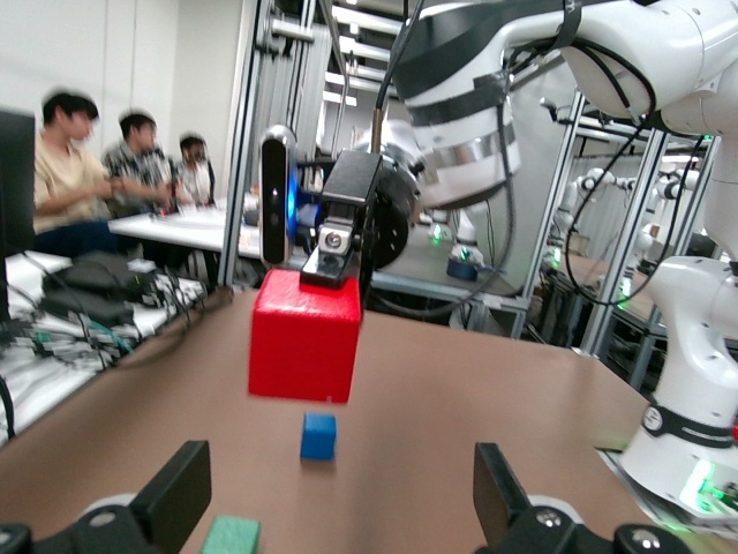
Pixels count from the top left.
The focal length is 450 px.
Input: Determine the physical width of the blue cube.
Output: 0.049m.
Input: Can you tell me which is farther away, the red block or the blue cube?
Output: The blue cube.
